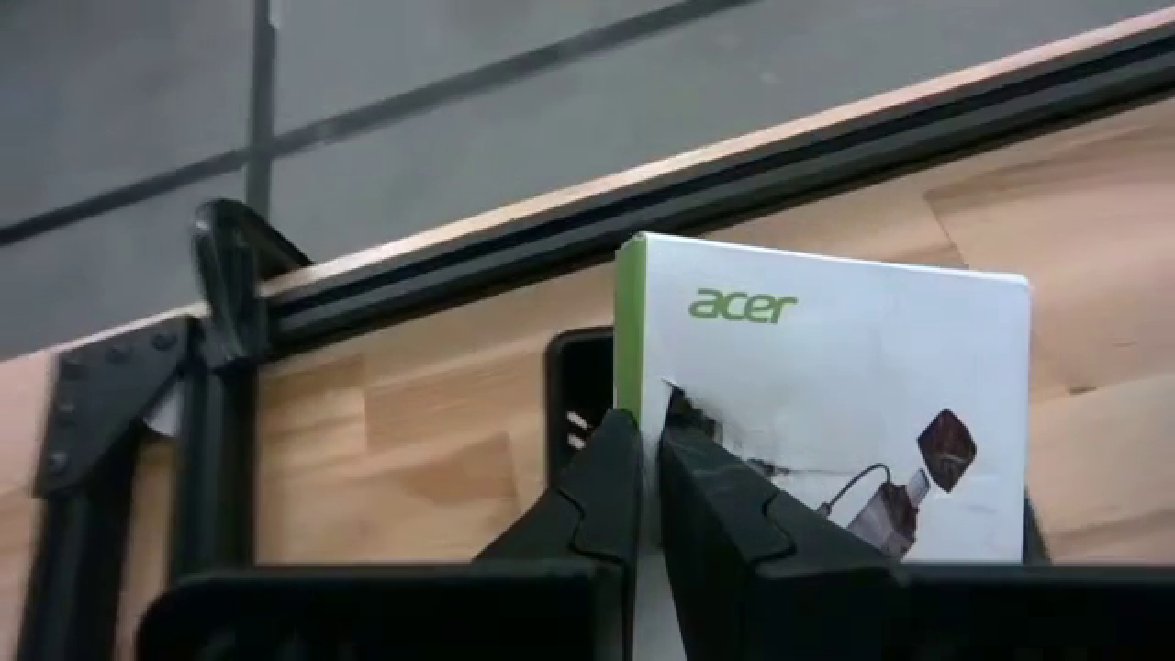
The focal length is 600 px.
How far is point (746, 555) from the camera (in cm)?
5.9
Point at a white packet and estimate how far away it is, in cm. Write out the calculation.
Position in the image: (845, 404)
Edge pixels: (616, 377), (1027, 424)
Size in the image = sqrt((1027 - 616)^2 + (424 - 377)^2) = 414 px
Actual size: about 8.3 cm
Distance = focal length * actual size / size in the image = 600 * 8.3 / 414 = 12.0 cm
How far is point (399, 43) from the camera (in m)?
1.944
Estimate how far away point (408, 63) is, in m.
1.889
